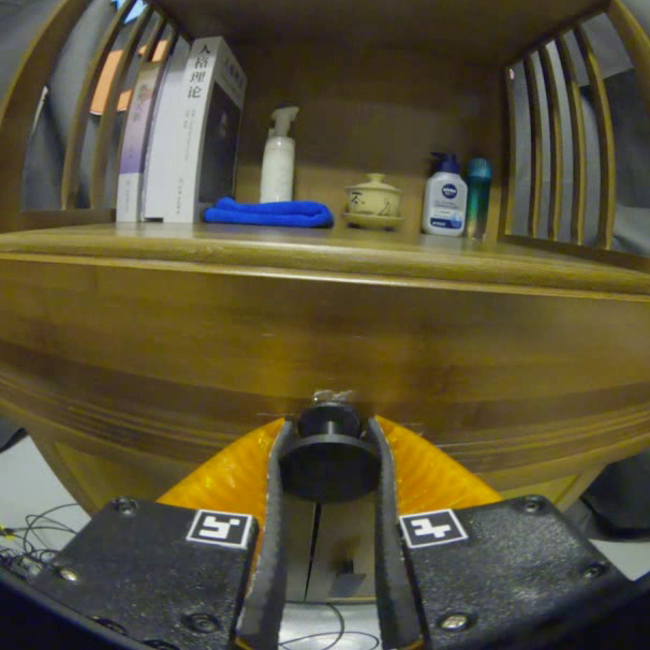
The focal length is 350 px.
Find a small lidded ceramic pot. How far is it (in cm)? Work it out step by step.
Position in the image: (374, 201)
Edge pixels: (347, 199), (400, 203)
Size in pixels = √((400 - 347)² + (203 - 199)²) = 53 px
True size ≈ 7.1 cm
Distance from the camera = focal length · true size / size in pixels = 350 · 7.1 / 53 = 46.9 cm
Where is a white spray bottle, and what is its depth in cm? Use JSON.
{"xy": [277, 157], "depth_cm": 45.0}
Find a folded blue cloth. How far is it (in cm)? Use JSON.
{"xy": [269, 211], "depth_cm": 37.1}
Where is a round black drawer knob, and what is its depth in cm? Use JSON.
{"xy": [327, 455], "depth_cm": 11.9}
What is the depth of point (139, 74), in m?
0.30
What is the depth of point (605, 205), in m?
0.27
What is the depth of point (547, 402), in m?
0.18
